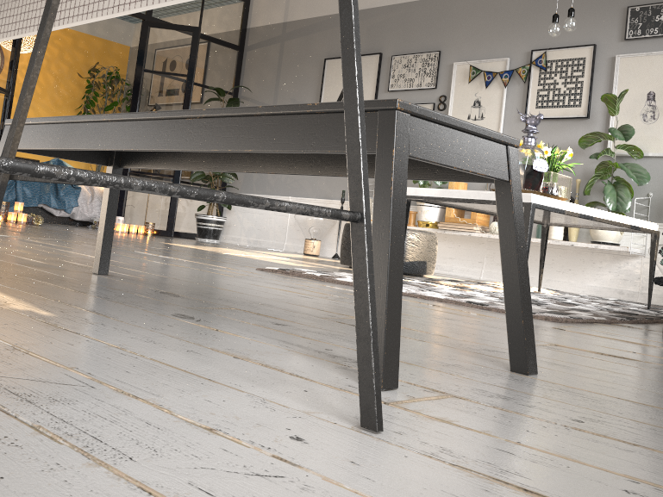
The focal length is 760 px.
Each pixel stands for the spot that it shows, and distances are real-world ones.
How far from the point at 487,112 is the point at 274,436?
6145 millimetres

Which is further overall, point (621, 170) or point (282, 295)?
point (621, 170)

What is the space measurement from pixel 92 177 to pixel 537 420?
71 centimetres

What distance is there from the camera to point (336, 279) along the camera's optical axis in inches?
145

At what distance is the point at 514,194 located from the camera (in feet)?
4.85

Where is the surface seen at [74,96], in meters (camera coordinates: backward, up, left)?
(-10.51, 2.10, 3.55)

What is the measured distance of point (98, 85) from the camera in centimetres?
1030

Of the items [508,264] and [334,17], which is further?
[334,17]

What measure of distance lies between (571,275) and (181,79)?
4.62 meters

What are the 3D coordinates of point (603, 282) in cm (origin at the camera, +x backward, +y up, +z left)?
(-585, -26, -209)

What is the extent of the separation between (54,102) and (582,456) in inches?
413

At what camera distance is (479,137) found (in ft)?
4.63

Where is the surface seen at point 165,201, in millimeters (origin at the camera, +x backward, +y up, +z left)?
(-8223, 513, 1785)

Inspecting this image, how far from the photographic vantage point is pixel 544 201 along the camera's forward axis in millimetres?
3380

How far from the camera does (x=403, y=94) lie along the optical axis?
24.1 ft

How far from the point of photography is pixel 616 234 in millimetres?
5558

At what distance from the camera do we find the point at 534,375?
1.47 m

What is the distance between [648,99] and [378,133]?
5.07 m

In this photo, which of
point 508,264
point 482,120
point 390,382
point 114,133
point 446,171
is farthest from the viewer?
point 482,120

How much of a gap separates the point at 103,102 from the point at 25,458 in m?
10.8

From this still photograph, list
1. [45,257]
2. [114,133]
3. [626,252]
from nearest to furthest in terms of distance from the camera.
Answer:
[114,133] → [45,257] → [626,252]

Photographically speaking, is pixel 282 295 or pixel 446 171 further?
pixel 282 295

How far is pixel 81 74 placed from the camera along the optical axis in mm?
10538
